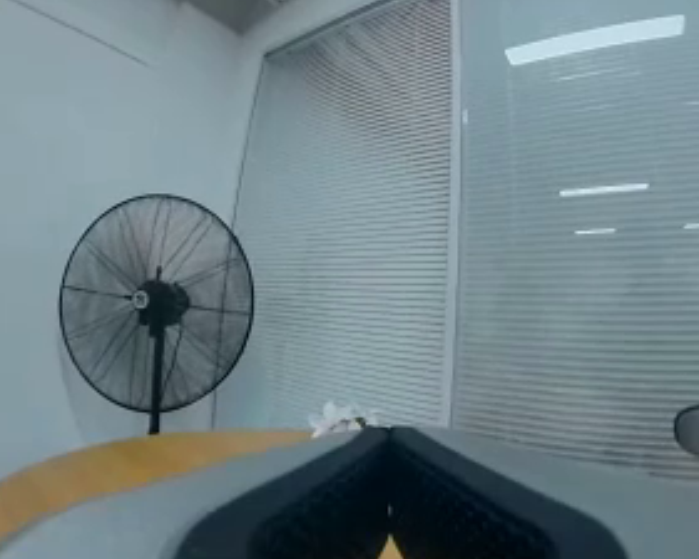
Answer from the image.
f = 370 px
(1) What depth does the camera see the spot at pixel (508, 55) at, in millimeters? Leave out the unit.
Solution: 1022
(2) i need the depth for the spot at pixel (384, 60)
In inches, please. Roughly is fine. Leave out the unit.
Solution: 53
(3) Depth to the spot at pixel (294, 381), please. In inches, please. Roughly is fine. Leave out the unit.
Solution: 54
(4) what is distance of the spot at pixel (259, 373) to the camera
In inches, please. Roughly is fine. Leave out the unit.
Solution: 59
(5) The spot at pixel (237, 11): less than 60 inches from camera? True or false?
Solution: false
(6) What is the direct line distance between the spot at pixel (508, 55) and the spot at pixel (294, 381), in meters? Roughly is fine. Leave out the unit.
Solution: 1.36
